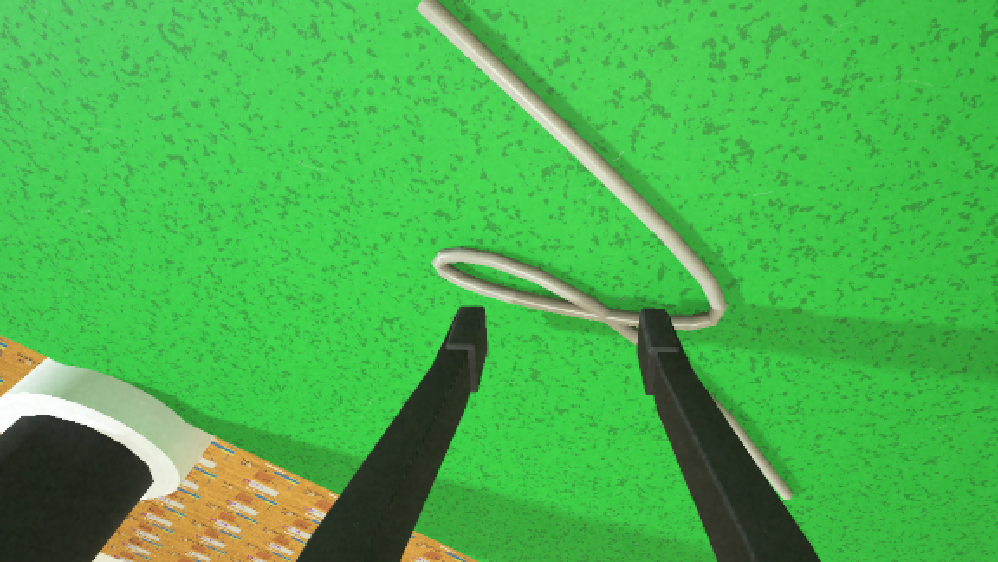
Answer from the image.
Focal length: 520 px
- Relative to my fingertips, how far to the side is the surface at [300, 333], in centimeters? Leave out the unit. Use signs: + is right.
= -10.7
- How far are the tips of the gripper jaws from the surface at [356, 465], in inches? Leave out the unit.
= 6.6
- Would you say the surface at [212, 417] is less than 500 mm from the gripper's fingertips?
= Yes
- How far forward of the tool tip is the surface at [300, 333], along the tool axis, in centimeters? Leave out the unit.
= 3.1
